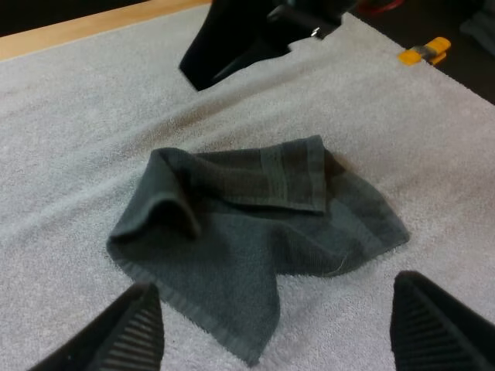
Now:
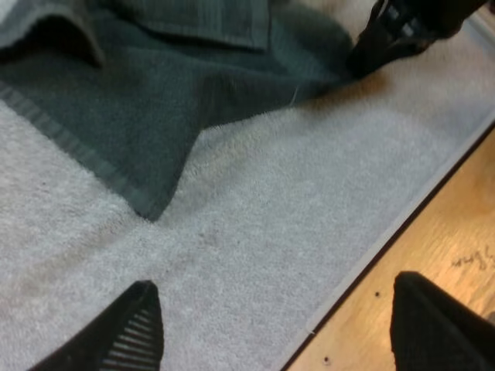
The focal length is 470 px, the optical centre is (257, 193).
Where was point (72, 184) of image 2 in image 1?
[195, 342]
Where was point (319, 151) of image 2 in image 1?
hidden
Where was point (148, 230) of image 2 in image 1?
out of view
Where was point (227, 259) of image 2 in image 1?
out of view
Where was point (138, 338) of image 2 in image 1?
on the gripper
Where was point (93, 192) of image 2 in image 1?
[212, 349]
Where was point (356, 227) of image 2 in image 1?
out of view
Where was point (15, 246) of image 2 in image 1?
out of view
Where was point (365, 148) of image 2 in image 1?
hidden
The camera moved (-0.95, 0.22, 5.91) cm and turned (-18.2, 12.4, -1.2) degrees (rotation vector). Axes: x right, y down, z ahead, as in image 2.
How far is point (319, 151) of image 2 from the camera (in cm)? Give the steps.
Same point in image 1: hidden, so can't triangulate
Depth: about 39.9 cm
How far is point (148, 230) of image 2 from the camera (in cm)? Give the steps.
Same point in image 1: out of view, so can't triangulate
Depth: about 32.5 cm
